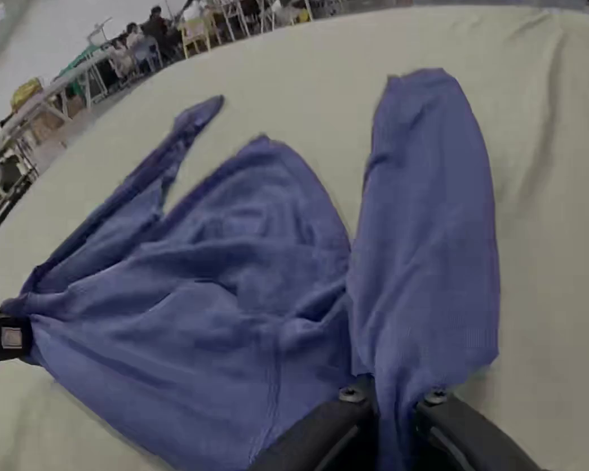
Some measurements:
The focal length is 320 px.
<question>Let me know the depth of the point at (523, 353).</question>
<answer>Approximately 12.2 centimetres.</answer>
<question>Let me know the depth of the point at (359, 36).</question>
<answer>Approximately 66.4 centimetres.</answer>
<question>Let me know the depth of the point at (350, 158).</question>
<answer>Approximately 29.4 centimetres.</answer>
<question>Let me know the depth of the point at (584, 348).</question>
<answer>Approximately 10.8 centimetres.</answer>
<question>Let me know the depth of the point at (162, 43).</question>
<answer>Approximately 489.6 centimetres.</answer>
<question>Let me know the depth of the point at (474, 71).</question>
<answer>Approximately 36.1 centimetres.</answer>
